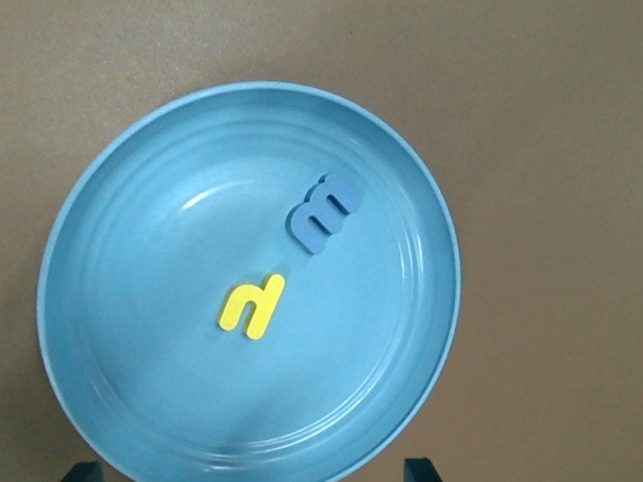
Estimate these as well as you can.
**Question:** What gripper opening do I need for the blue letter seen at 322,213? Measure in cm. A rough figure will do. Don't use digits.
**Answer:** two centimetres

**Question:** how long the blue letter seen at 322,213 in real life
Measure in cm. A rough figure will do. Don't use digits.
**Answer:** four centimetres

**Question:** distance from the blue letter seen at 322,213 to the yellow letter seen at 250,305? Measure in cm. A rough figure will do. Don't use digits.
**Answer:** six centimetres

